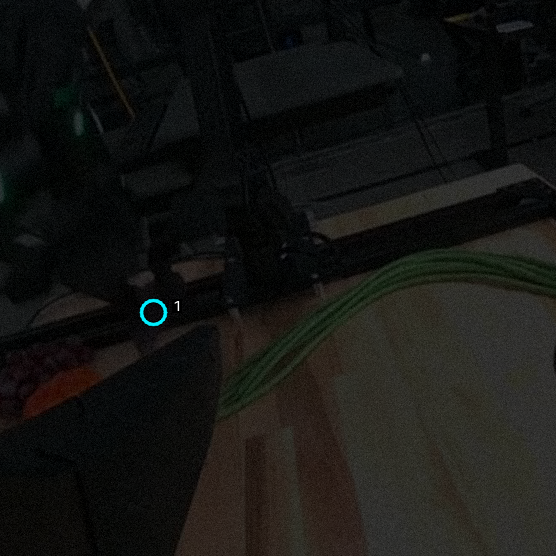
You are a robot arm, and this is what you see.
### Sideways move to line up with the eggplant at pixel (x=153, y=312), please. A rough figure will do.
7 inches to the left

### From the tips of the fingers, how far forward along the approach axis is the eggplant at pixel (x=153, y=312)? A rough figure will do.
13 inches

